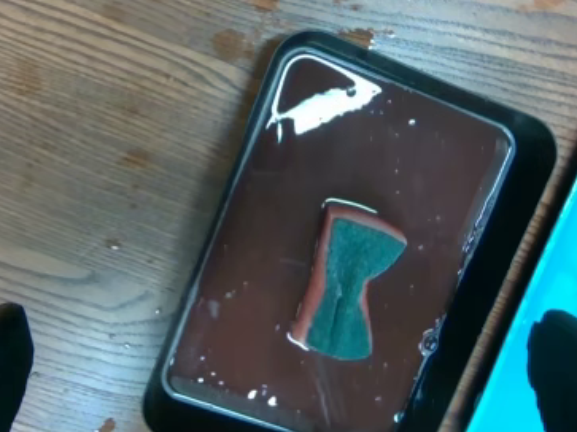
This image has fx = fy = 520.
> How far laterally do the gripper fingers have to travel to be aligned with the sponge? In cm, please. Write numbers in words.
right: five centimetres
> Teleop check: in the wrist view, should I jog up or down to line up with the small black tray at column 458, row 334, and how far? In cm, please. Write numbers in words.
down: nineteen centimetres
> left or right for the small black tray
right
> Would the gripper still be short of the small black tray after advancing 9 centimetres in the direction it points?
yes
> Ignoring left-right and up-down, how far ahead of the fingers along the tool axis is the sponge? In cm, please. Write numbers in words.
twenty centimetres
